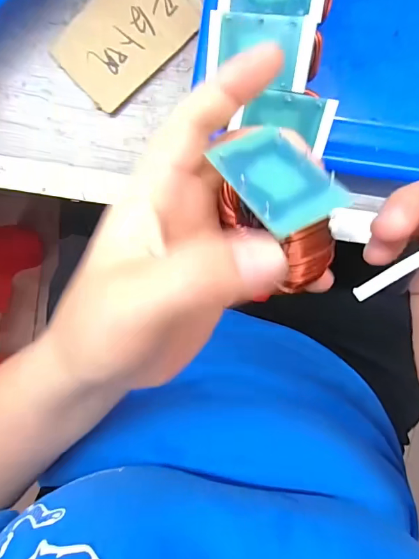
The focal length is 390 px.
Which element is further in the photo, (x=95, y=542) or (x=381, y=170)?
(x=381, y=170)

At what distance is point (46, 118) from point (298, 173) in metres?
0.18

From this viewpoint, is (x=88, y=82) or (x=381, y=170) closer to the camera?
(x=381, y=170)

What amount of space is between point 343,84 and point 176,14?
0.354 ft

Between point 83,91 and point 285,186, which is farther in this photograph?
point 83,91

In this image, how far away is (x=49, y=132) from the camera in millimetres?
245

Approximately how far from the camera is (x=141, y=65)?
234 millimetres

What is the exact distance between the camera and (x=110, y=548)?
16.0 centimetres

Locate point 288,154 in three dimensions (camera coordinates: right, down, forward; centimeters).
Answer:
(2.9, -4.6, 14.3)

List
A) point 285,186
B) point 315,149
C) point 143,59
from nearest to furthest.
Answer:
point 285,186 < point 315,149 < point 143,59

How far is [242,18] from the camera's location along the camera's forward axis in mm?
179

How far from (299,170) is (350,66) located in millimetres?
142

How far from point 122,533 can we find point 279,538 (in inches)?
2.75

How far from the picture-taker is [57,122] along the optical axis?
24.5cm

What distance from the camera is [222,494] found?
0.20 meters

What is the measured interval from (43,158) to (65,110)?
0.106 ft

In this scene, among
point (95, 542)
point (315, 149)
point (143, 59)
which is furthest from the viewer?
point (143, 59)

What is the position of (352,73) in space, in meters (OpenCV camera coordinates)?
(0.087, -0.125, 0.235)

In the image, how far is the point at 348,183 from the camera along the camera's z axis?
0.22 meters

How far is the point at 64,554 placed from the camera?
0.520 feet

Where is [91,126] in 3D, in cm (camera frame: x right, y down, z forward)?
(-7.2, -9.4, 24.1)

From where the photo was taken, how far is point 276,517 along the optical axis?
0.617 feet
